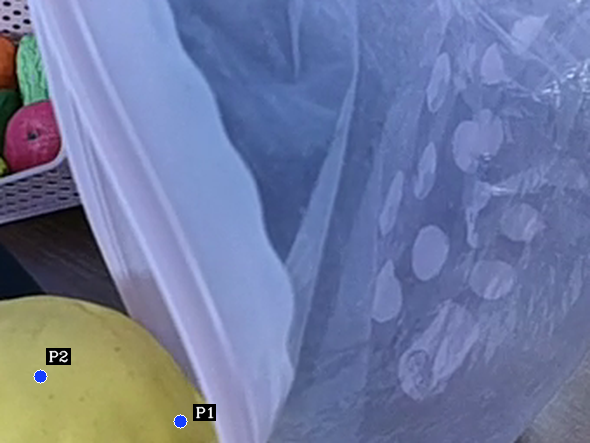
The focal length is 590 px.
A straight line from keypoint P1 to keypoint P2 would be 0.9in long.
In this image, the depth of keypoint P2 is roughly 3.3in.
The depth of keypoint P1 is 3.5in.
